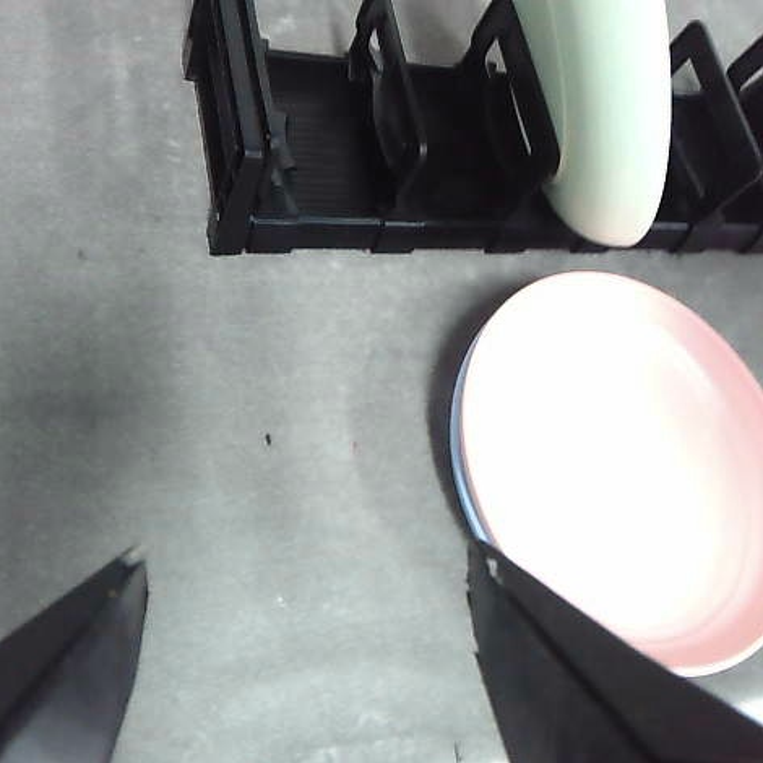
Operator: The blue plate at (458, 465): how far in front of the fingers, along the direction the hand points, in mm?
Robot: Still 204 millimeters.
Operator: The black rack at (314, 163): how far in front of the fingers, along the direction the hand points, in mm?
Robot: Still 301 millimeters.
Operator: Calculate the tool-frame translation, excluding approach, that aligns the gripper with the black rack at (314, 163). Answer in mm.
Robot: Move the gripper 2 millimeters right and 47 millimeters up.
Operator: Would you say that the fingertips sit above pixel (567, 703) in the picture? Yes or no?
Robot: Yes.
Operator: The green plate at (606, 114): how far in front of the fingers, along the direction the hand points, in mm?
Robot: Still 215 millimeters.
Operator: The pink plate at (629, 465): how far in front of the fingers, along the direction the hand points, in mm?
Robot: Still 247 millimeters.
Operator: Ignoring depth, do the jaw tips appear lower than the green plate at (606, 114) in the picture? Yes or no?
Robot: Yes.
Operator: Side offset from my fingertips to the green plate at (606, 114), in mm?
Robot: Best guess: 119 millimeters right.
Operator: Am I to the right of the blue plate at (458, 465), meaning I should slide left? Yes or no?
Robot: No.
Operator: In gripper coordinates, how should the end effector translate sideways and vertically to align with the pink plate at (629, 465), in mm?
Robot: The in-plane displacement from the gripper axis to the pink plate at (629, 465) amounts to 168 millimeters right and 103 millimeters down.
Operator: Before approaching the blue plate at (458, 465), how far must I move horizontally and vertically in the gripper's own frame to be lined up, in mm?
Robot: The alignment correction needed for the blue plate at (458, 465) in the end effector's frame is 68 millimeters right and 81 millimeters down.
